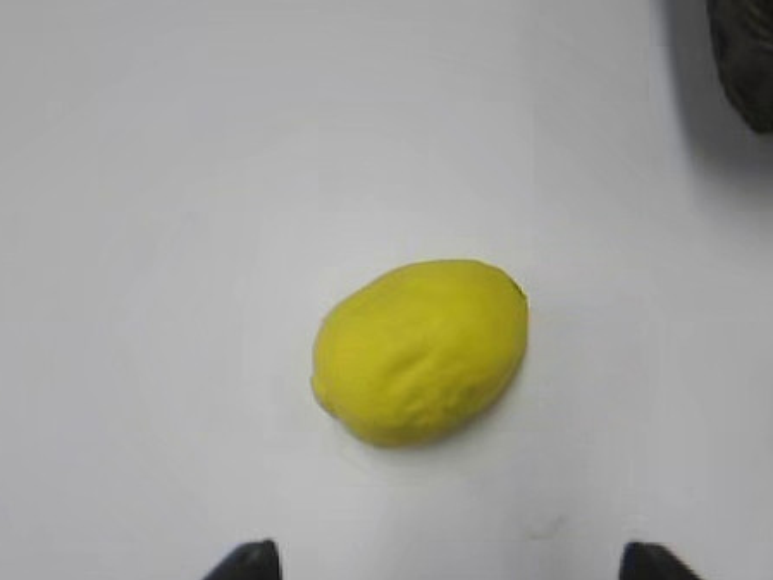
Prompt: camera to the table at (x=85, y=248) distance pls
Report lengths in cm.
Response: 36.7 centimetres

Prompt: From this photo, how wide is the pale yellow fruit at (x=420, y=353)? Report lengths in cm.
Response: 8.5 centimetres

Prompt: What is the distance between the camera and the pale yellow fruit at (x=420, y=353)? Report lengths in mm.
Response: 293 millimetres

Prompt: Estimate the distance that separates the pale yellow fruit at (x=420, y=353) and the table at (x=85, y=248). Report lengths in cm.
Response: 17.0 centimetres

